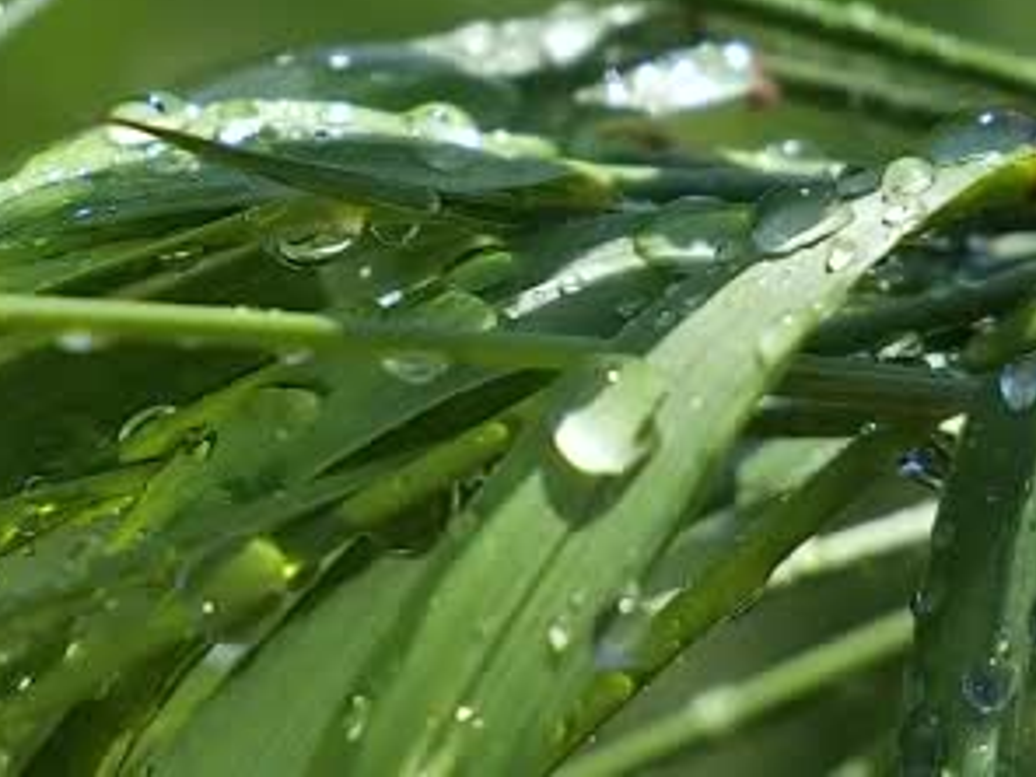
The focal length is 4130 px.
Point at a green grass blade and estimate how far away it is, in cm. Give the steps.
Pixel: (733, 579)
Opposite edges: (558, 750), (904, 435)
Span in pixels = √((904 − 558)² + (750 − 435)²) = 468 px
Physical span ≈ 1.6 cm
Depth = focal length × physical span ÷ span in pixels = 4130 × 1.6 ÷ 468 = 14.1 cm
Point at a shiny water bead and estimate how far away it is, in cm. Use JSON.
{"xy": [988, 138], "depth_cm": 15.2}
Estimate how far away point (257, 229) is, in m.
0.147
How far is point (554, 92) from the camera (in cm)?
19.6
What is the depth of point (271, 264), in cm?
15.4
